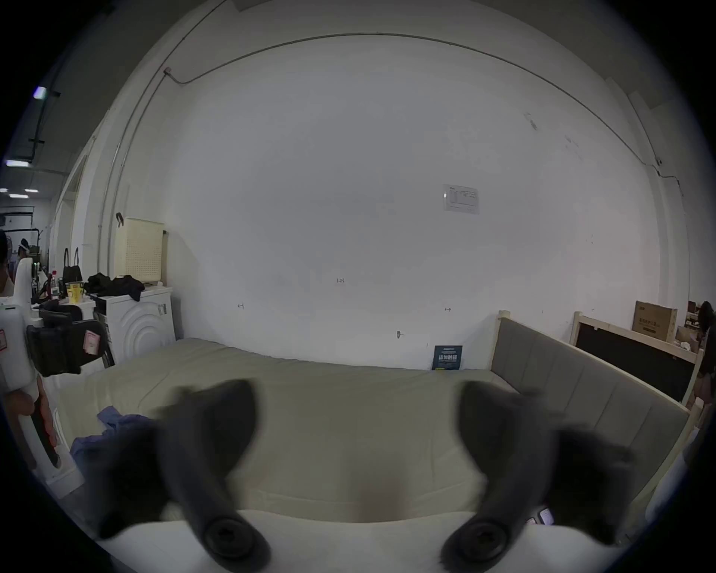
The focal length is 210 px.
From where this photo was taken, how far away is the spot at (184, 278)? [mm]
1235 mm.
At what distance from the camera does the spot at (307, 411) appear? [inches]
26.8 in.
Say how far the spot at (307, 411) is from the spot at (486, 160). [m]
1.637 m.
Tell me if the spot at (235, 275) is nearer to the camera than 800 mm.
No.
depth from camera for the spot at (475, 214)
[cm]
105.9 cm.
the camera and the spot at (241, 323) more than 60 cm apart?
Yes.
